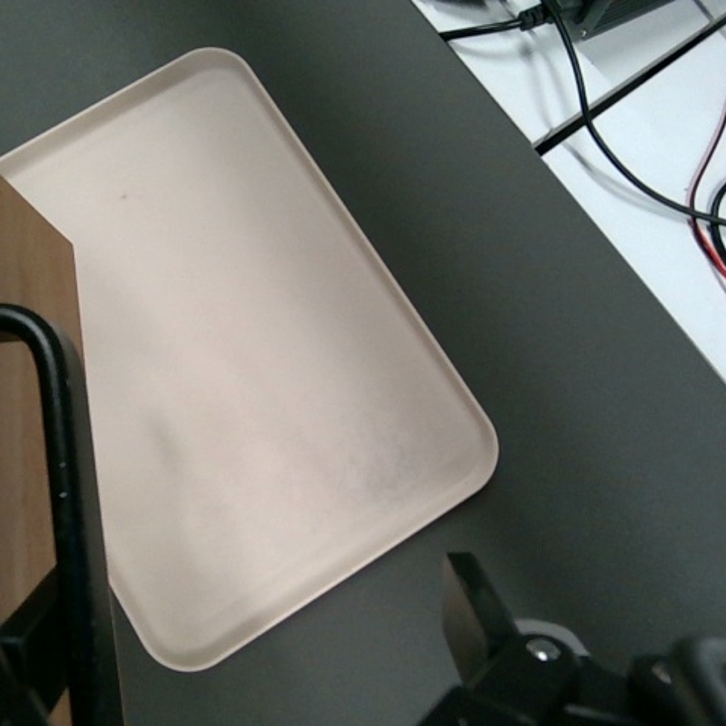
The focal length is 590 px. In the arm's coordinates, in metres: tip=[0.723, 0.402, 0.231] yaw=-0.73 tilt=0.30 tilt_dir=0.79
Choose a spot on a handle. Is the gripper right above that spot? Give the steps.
Handle: pixel (64, 484)
Going straight down, the gripper lands at: (285, 505)
Error right in the picture ~ -0.041 m
Error up in the picture ~ 0.023 m
Picture right, in the arm's axes = (cos(yaw), sin(yaw)) = (cos(-0.73), sin(-0.73)) = (0.745, -0.667)
Picture up, in the arm's axes = (-sin(yaw), cos(yaw)) = (0.667, 0.745)
Move = error right * picture right + error up * picture up = -0.041 * (0.745, -0.667) + 0.023 * (0.667, 0.745) = (-0.015, 0.044) m
New position = tip + move = (0.723, 0.402) + (-0.015, 0.044) = (0.708, 0.446) m
Distance to move = sqrt((-0.015)**2 + 0.044**2) = 0.046 m
Lined up (within 0.02 m)? 0.046 >= 0.02, so no
